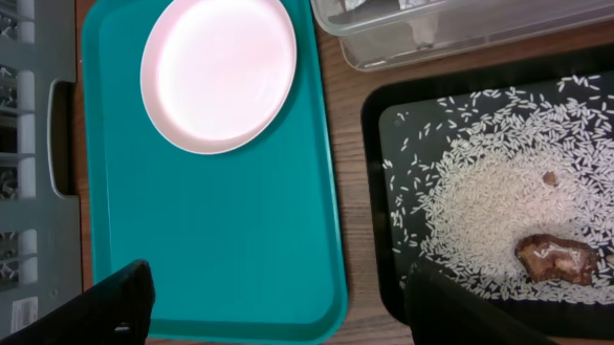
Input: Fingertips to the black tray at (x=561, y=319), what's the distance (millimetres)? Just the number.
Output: 273
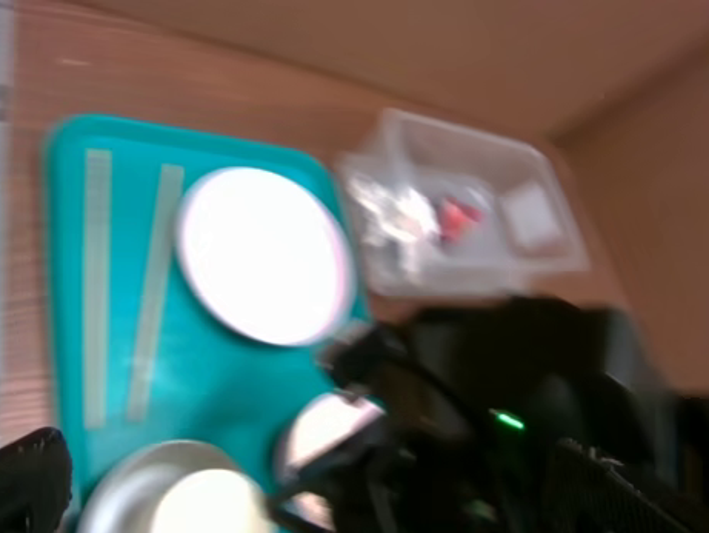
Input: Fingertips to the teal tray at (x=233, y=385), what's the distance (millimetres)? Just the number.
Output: 352
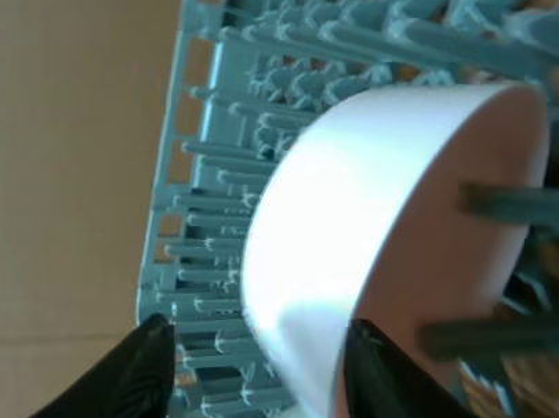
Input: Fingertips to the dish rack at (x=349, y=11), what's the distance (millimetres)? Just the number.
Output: 263
